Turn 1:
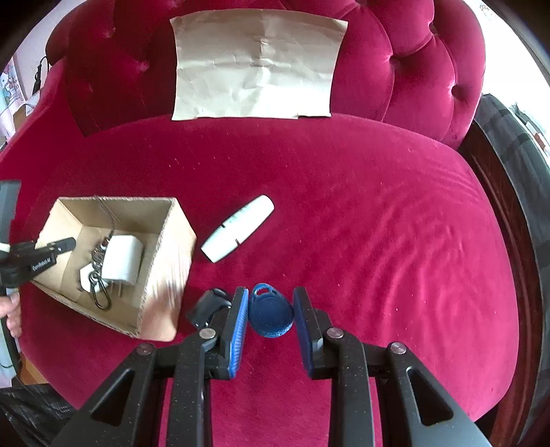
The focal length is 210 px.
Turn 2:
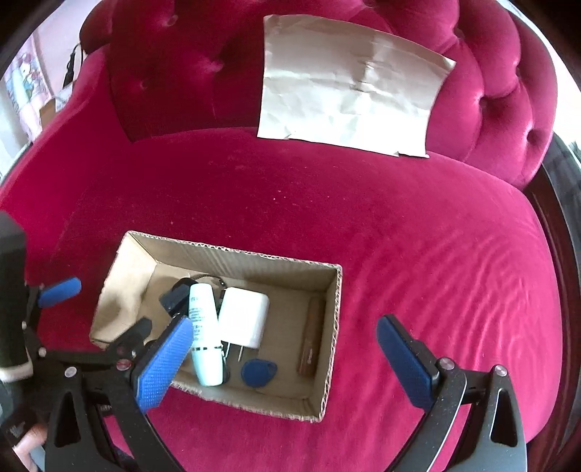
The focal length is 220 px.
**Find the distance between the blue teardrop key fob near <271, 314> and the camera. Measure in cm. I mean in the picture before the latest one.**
11 centimetres

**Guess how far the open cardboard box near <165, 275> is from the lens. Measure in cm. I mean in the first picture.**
15 centimetres

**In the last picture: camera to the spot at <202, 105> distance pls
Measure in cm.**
36 centimetres

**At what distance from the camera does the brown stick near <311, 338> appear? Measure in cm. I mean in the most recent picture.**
19 centimetres

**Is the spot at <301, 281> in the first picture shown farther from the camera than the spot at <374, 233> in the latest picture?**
no

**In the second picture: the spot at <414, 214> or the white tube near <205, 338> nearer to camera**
the white tube near <205, 338>

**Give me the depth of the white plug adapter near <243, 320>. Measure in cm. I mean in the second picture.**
19 centimetres

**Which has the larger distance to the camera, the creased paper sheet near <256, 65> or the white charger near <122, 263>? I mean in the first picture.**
the creased paper sheet

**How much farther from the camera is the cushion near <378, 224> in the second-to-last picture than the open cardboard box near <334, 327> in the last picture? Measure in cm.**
9 centimetres

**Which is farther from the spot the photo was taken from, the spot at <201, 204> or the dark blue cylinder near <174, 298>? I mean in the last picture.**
the spot at <201, 204>

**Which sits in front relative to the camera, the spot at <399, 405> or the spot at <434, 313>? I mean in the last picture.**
the spot at <399, 405>

